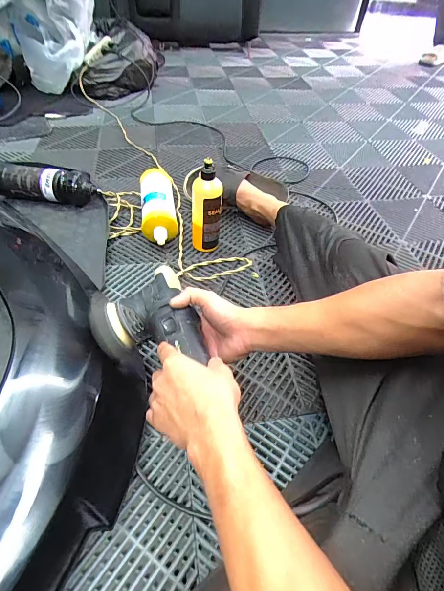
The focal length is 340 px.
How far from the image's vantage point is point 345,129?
4.198ft

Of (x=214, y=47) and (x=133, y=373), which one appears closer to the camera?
(x=133, y=373)

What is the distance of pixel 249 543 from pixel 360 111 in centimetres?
163.1

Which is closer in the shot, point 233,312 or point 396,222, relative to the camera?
point 233,312

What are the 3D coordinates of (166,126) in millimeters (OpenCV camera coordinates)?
(-203, -613, 1223)

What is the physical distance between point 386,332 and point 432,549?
20.1cm

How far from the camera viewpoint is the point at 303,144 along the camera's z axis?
1201 millimetres

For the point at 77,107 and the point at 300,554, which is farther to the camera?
the point at 77,107

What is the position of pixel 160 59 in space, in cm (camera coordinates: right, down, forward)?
(-33.8, -128.9, 184.0)

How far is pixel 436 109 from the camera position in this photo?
148.4 cm

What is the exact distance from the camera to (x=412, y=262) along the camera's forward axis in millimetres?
822

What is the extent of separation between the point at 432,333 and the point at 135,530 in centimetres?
43.1

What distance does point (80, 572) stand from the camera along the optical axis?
40.9 cm

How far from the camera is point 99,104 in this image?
135.8 centimetres

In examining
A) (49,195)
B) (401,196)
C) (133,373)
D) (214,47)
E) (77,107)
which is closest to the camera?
(133,373)

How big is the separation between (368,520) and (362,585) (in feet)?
0.161

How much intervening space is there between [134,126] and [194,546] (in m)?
1.262

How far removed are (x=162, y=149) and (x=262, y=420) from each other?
915 millimetres

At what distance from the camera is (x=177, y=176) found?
1.024 m

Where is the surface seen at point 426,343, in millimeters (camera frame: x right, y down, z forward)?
(215, 50, 353)

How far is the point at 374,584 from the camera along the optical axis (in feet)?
0.926

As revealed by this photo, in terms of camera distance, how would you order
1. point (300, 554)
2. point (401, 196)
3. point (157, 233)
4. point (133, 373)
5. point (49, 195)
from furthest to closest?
1. point (401, 196)
2. point (49, 195)
3. point (157, 233)
4. point (133, 373)
5. point (300, 554)

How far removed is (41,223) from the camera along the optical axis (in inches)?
31.94
